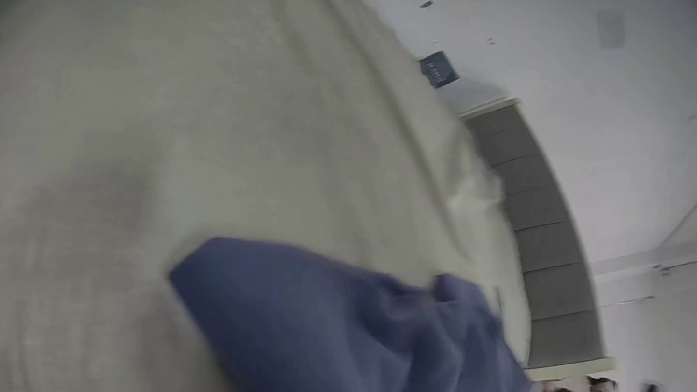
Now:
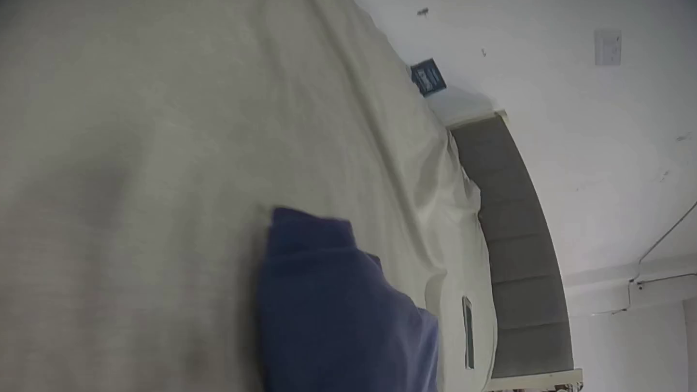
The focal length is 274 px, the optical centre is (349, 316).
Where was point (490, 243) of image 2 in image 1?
[516, 233]
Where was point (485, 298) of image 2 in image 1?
[516, 288]
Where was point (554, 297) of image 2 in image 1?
[583, 283]
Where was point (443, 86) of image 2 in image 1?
[454, 77]
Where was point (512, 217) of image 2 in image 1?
[535, 205]
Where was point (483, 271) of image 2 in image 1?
[511, 261]
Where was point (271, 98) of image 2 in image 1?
[305, 94]
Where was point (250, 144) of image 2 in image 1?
[294, 136]
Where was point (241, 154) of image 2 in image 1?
[287, 146]
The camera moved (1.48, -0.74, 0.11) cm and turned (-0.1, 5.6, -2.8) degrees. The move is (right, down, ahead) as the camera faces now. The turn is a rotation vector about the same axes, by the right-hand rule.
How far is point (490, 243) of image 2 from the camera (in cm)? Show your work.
Match in image 1: (516, 233)
Lens distortion: too large to triangulate
Estimated depth ≈ 89.4 cm
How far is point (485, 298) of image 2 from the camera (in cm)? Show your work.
Match in image 1: (516, 288)
Lens distortion: too large to triangulate
Estimated depth ≈ 76.8 cm
